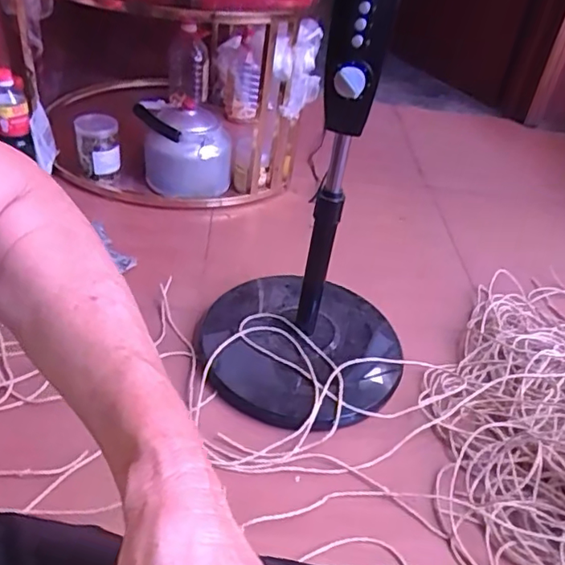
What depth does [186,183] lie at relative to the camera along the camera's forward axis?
130.7cm

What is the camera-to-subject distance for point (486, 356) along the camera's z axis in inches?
39.64

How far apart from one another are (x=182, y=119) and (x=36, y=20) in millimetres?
366

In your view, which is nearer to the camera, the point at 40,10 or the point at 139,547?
the point at 139,547

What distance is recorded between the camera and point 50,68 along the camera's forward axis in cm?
138.0

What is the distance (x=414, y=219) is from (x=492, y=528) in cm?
74.3

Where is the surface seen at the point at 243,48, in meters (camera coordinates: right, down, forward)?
(-0.105, -0.627, 1.508)

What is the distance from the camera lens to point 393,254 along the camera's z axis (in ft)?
4.222

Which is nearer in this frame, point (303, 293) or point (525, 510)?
point (525, 510)

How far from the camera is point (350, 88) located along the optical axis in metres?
0.647

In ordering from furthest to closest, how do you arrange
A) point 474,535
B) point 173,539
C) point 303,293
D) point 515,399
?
1. point 303,293
2. point 515,399
3. point 474,535
4. point 173,539

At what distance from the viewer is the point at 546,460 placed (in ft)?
2.658

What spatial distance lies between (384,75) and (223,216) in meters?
0.987

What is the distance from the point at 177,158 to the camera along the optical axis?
1.273 meters

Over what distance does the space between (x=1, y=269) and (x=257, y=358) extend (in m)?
0.691

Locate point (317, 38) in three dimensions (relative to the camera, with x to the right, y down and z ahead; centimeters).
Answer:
(6.7, -47.6, 109.6)

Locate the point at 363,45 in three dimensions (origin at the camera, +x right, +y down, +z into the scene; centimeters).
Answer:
(9.2, -26.9, 63.6)

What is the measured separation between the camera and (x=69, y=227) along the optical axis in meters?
0.311

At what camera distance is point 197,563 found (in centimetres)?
20.5

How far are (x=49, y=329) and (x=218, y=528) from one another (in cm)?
13.0

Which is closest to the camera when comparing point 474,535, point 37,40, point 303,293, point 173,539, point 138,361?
point 173,539

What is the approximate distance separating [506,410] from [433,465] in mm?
152

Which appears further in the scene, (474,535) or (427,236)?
(427,236)
